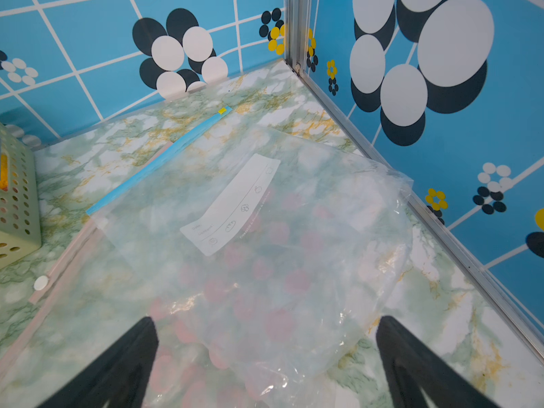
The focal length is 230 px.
What's the remaining forward stroke to the white label at <215, 228>, in inches? A rough figure will do.
Close to 8 in.
Going 10 in along the direction the fingers point: short of the pale green perforated basket at <0, 237> still? Answer yes or no.
no
Is the gripper currently to the right of the white label at <215, 228>, so that it must move left? Answer yes or no.
yes
Looking at the gripper, is the pale green perforated basket at <0, 237> off to its left or its right?
Confirmed: left.
